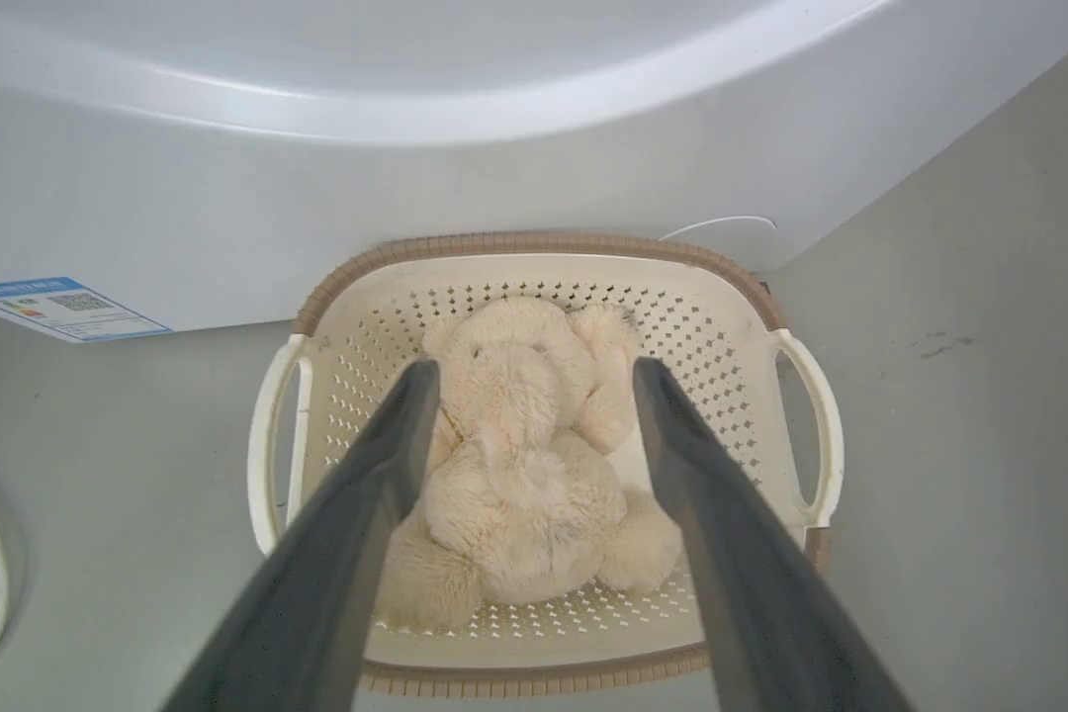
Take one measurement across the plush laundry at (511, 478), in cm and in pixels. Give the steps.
True size ≈ 19.7 cm
Endpoints: (481, 304), (533, 602)
Size in the image = √((533 - 481)² + (602 - 304)²) = 303 px
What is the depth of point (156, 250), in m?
0.264
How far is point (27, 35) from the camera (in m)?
0.153
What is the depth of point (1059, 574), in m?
0.427
